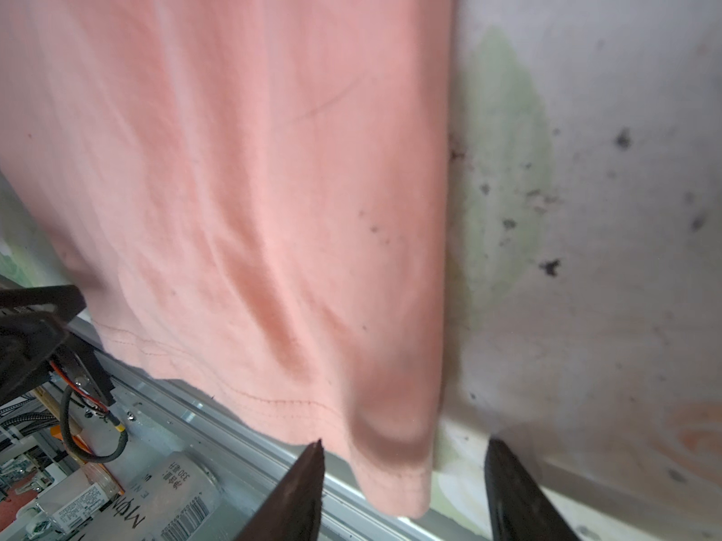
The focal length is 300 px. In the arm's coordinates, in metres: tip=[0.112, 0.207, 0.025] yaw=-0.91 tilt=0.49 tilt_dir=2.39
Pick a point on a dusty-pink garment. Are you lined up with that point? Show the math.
Dusty-pink garment: pixel (216, 145)
Where the gripper would land: (405, 452)
Offset right in the picture ≈ -0.053 m
Offset up in the picture ≈ 0.080 m
Picture right, in the arm's axes = (cos(yaw), sin(yaw)) = (cos(-0.91), sin(-0.91)) = (0.614, -0.790)
Picture up, in the arm's axes = (-sin(yaw), cos(yaw)) = (0.790, 0.614)
Move = offset right · picture right + offset up · picture up = -0.053 · (0.614, -0.790) + 0.080 · (0.790, 0.614) = (0.031, 0.091) m
Target = tip + move = (0.112, 0.207) + (0.031, 0.091) = (0.143, 0.298) m
Length of the move = √(0.031² + 0.091²) = 0.096 m
Lined up (within 0.02 m)? 0.096 ≥ 0.02, so no
